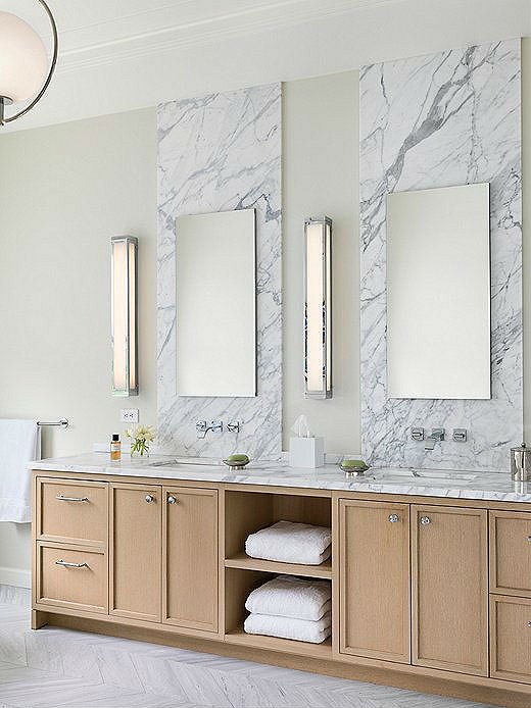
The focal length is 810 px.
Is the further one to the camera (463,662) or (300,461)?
(300,461)

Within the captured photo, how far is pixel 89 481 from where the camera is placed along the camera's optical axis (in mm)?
3732

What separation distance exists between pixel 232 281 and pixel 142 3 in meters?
1.31

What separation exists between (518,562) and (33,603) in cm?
229

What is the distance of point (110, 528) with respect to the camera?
145 inches

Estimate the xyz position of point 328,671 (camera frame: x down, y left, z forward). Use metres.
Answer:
(1.29, -0.26, 3.29)

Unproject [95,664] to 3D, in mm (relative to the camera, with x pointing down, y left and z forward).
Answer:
(1315, 719, 3428)

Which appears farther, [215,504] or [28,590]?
[28,590]

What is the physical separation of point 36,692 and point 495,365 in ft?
7.46

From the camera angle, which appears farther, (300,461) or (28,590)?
(28,590)

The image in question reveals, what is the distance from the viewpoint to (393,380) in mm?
3635

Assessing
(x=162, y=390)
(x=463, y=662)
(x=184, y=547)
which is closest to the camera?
(x=463, y=662)

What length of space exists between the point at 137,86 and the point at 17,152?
1.04 meters

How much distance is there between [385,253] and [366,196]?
0.28 metres

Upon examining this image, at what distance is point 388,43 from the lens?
3.51m

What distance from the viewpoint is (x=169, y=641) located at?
3646mm

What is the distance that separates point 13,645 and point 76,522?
0.60 meters

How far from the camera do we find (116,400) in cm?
433

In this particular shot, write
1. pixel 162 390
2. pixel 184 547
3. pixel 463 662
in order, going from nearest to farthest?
pixel 463 662 < pixel 184 547 < pixel 162 390

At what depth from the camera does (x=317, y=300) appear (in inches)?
149

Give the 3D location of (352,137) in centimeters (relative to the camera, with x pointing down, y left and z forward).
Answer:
(-101, -41, 377)

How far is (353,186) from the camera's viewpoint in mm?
3770

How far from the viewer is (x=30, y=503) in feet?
14.5
